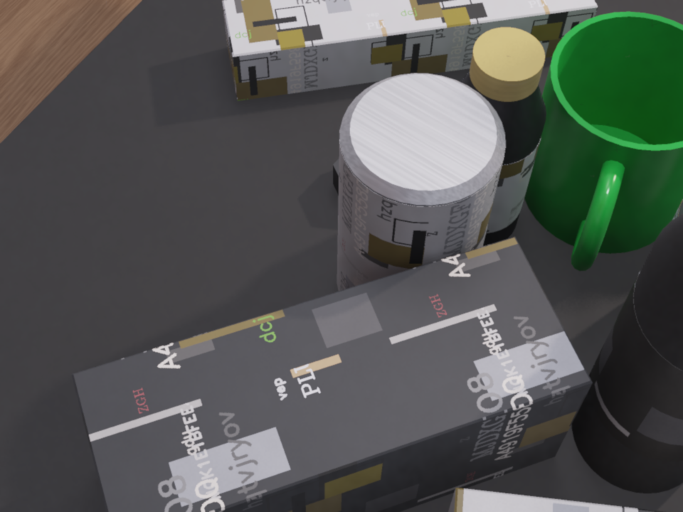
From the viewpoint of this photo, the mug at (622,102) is 55.4 cm away.
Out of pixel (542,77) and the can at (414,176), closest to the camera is the can at (414,176).
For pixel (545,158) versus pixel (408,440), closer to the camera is pixel (408,440).
